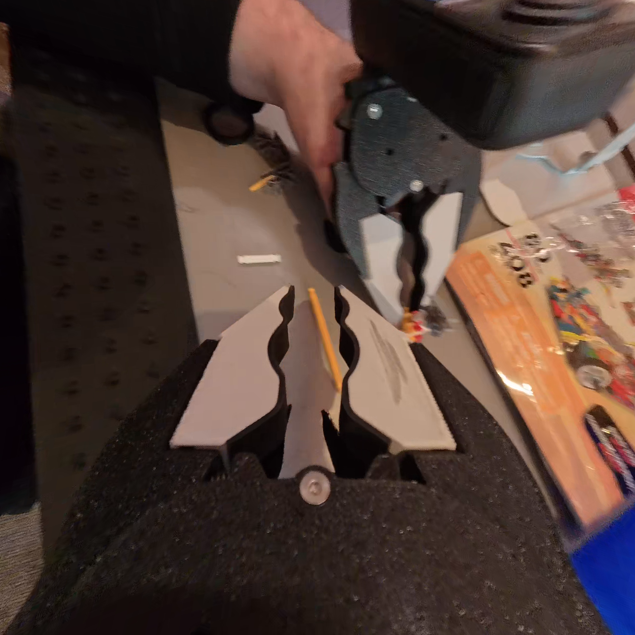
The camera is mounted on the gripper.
Comparing pixel 75,148 with pixel 326,115, the nearer to the camera is pixel 326,115.
The camera is separated from pixel 33,56 by two hundred eight millimetres.
From the lens, pixel 331,320 is about two hundred twenty-two millimetres away.
In the depth comparison of pixel 126,157 and pixel 159,380, the closer one is pixel 159,380.
